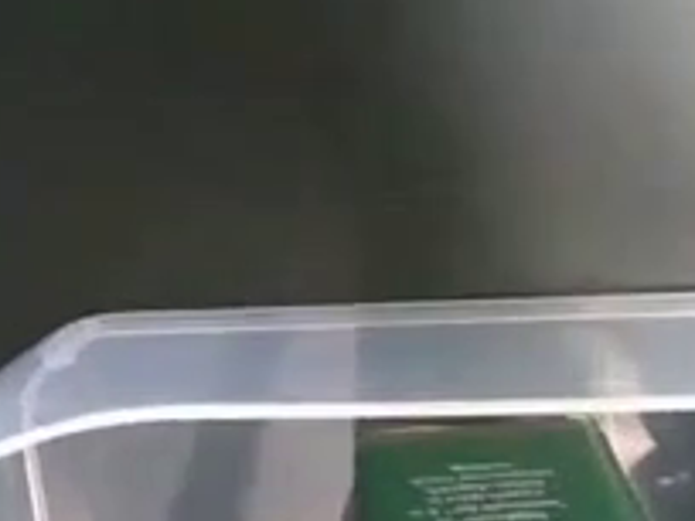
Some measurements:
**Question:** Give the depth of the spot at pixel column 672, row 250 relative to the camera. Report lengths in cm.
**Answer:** 19.5 centimeters.

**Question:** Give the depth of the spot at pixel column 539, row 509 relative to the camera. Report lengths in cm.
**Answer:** 14.7 centimeters.

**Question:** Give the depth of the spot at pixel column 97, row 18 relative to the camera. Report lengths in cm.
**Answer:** 18.6 centimeters.

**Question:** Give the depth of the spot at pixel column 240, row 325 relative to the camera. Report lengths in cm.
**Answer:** 19.1 centimeters.

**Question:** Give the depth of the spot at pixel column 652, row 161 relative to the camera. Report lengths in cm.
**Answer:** 19.1 centimeters.

